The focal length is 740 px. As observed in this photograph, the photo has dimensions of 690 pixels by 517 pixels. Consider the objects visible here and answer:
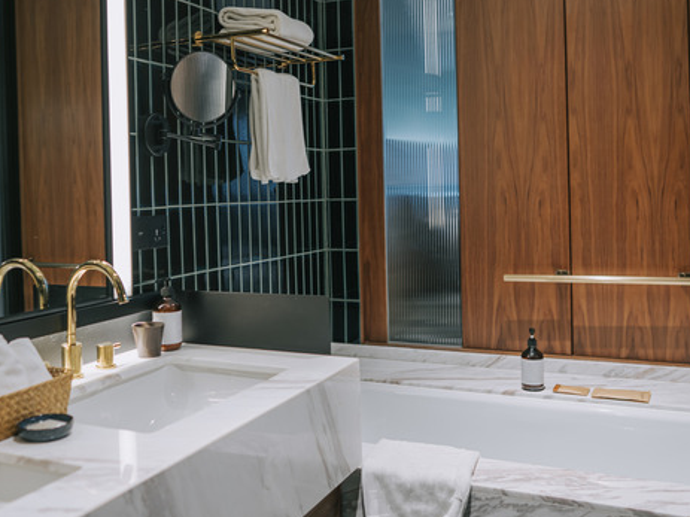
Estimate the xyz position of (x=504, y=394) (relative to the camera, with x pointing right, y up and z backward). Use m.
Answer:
(0.55, -0.47, -2.59)

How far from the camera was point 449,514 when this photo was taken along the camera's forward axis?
180cm

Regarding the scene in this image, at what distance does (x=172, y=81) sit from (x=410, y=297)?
145cm

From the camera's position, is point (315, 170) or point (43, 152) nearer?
point (43, 152)

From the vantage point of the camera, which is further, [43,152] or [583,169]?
[583,169]

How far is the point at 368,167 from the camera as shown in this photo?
318 cm

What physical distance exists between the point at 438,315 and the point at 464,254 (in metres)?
0.29

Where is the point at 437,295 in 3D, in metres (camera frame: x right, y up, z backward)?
(0.39, -0.16, -3.12)

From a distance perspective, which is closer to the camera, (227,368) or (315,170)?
(227,368)

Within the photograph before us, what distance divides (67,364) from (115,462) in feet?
1.85

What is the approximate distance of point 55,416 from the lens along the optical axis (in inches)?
50.4

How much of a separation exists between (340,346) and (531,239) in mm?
925

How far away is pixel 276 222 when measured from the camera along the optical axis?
287cm

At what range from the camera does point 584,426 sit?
2.44m

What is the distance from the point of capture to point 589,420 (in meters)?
2.43

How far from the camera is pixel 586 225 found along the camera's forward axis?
2.83 meters

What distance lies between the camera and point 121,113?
2.02 metres

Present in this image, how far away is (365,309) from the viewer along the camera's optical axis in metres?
3.25

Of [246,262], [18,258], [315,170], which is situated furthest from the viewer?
[315,170]

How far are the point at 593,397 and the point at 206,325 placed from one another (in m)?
1.34

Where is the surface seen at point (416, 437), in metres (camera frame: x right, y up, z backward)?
(0.25, -0.64, -2.67)

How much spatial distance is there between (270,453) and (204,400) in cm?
41

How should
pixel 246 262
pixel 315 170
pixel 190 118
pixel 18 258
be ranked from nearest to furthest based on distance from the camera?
pixel 18 258
pixel 190 118
pixel 246 262
pixel 315 170
